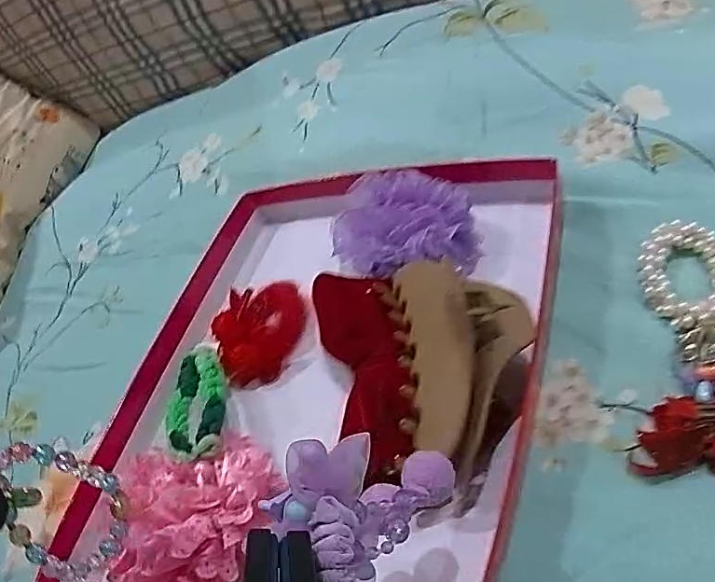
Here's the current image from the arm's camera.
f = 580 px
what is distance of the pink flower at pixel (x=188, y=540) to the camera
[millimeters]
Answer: 204 millimeters
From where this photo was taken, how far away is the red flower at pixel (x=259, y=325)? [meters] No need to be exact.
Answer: 0.30 meters
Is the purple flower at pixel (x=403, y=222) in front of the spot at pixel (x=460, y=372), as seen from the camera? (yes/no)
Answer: no
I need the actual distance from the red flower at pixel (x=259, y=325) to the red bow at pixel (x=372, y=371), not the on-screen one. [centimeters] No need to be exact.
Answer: 8 centimeters
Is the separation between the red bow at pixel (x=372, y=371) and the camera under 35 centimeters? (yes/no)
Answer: yes
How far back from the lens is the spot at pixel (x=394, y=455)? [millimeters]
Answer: 213 millimeters
